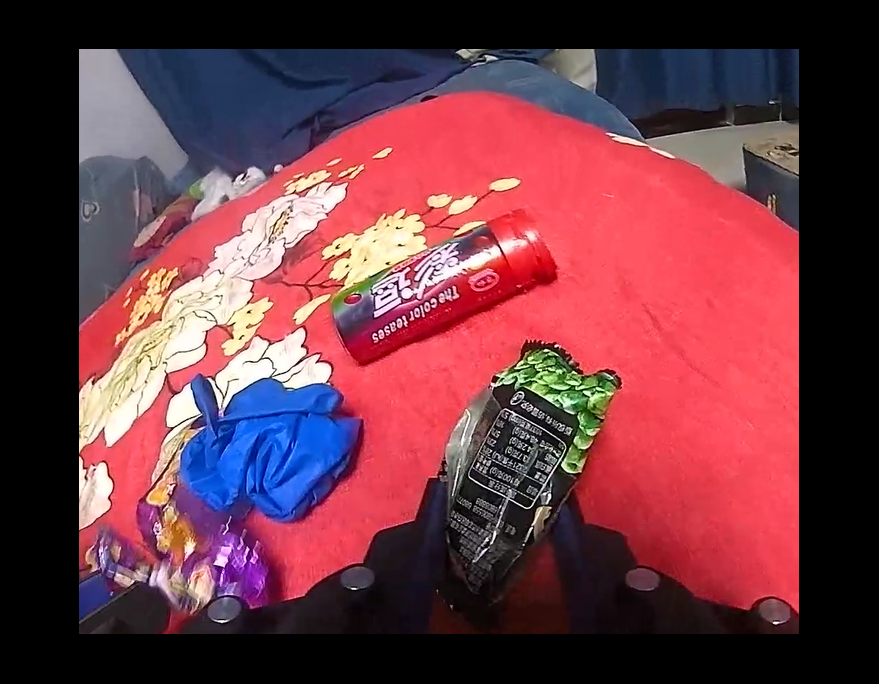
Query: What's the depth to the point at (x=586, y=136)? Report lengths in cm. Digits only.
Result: 27.3
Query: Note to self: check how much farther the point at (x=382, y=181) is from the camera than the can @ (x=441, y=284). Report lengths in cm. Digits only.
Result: 15.9
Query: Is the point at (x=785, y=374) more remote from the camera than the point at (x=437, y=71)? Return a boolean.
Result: False
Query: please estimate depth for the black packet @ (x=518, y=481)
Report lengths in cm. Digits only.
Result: 10.4
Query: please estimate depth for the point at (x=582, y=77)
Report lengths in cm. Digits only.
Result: 139.0
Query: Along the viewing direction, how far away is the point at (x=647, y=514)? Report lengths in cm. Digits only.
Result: 10.0
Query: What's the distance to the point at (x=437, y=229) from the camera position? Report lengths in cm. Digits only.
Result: 24.1
